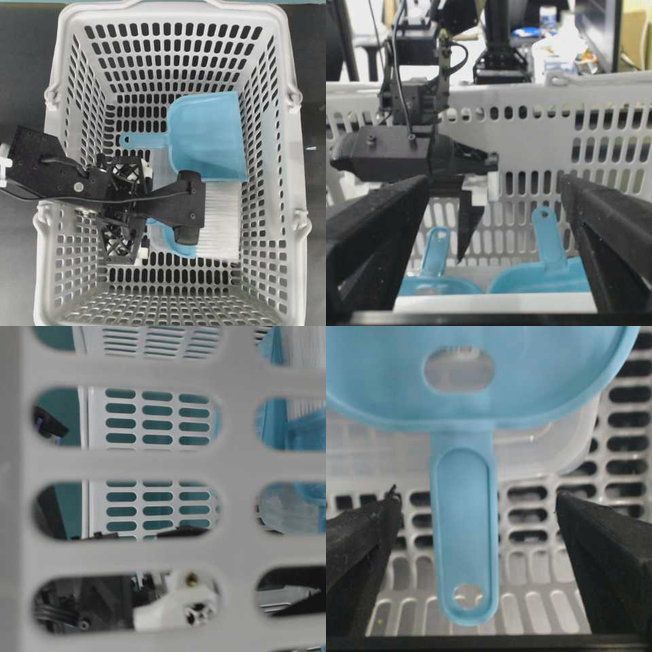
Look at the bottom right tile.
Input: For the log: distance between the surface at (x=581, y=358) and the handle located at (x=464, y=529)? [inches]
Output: 3.0 inches
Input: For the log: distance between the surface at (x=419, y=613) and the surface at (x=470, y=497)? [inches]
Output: 4.5 inches
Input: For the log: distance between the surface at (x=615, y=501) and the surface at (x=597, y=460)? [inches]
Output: 1.1 inches
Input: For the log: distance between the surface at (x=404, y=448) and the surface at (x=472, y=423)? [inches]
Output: 1.2 inches
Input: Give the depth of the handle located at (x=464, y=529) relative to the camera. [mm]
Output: 170 millimeters
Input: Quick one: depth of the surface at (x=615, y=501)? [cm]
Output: 25.8 centimeters
